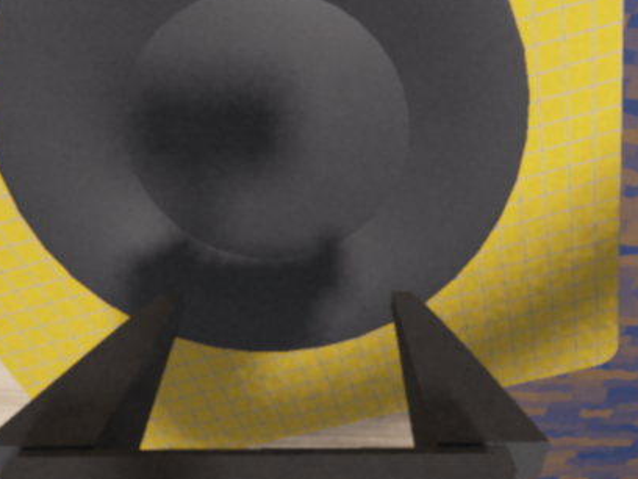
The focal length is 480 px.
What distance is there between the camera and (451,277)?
0.822 feet

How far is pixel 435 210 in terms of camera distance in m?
0.241

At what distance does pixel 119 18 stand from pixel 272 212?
11.0 centimetres

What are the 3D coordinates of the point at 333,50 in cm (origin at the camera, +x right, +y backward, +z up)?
(0.6, -20.6, 8.3)

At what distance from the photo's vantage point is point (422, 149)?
22.9cm

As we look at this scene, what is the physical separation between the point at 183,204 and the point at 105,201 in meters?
0.036

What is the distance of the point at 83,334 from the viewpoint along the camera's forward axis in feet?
0.947

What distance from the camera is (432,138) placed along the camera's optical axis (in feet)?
0.738

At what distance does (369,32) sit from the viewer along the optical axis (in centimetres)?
20.2

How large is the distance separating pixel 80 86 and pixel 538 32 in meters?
0.202

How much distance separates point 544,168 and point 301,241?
0.132 meters

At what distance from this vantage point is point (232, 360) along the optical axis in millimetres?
304

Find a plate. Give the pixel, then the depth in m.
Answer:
[255,86], 0.213 m

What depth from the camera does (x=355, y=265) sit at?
0.260 meters

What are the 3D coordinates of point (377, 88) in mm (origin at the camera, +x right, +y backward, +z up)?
(27, -215, 69)
